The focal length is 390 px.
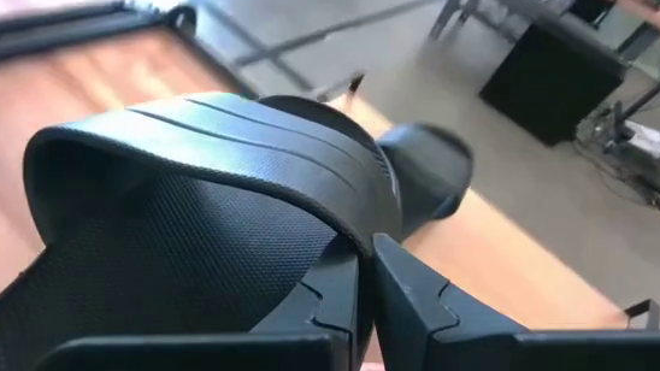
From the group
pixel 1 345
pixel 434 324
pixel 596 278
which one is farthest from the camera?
pixel 596 278

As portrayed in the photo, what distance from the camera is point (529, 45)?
86.72 inches

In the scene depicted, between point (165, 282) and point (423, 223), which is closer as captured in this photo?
point (165, 282)

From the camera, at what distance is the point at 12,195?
0.44m

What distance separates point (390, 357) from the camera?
3.26 inches

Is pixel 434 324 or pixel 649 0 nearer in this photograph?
pixel 434 324

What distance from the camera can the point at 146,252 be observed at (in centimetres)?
13.0

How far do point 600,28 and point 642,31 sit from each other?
0.741ft

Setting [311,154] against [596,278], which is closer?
[311,154]

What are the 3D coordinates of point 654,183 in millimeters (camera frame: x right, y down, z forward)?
(2097, -12, 2481)

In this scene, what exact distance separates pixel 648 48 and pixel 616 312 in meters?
2.90

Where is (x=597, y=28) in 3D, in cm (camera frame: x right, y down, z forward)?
(172.2, -101.0, 247.2)

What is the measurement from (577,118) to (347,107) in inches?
90.04

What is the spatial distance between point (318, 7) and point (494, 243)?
8.970 feet

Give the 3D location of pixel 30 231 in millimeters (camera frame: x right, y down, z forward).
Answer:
(-323, 50, 422)

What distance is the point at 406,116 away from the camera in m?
2.26

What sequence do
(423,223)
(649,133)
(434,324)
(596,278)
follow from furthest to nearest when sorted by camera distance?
(649,133) → (596,278) → (423,223) → (434,324)

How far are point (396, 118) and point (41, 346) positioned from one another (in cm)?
220.0

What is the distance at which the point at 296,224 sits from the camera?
144 mm

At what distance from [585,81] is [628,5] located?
0.55m

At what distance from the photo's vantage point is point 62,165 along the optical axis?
0.12 m

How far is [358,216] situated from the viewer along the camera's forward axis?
0.339 ft

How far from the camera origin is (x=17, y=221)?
42.3cm
